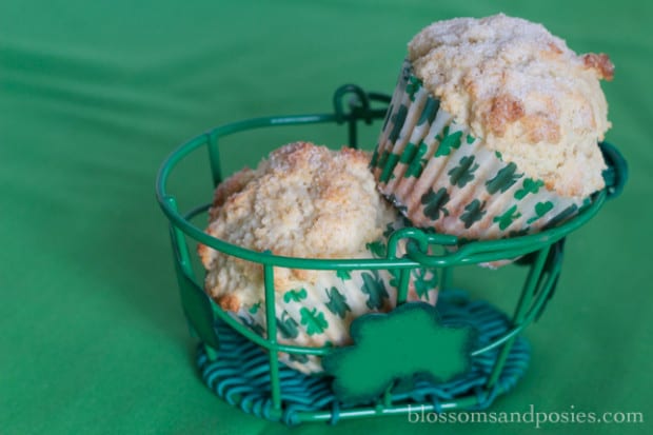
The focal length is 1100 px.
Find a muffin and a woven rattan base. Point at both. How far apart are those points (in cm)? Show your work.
Muffin: at (305, 229), depth ≈ 33.4 cm
Woven rattan base: at (317, 394), depth ≈ 36.2 cm
Difference in the image plane ≈ 5.5 cm
Depth difference = 36.2 - 33.4 = 2.8 cm
Total distance = √(difference in the image plane² + depth difference²) = √(5.5² + 2.8²) = 6.2 cm
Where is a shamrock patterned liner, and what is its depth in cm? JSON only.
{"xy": [457, 174], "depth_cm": 33.4}
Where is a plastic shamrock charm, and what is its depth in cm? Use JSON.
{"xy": [397, 353], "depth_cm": 33.7}
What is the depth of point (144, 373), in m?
0.38
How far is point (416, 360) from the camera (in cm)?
34.0
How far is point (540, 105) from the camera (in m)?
0.33
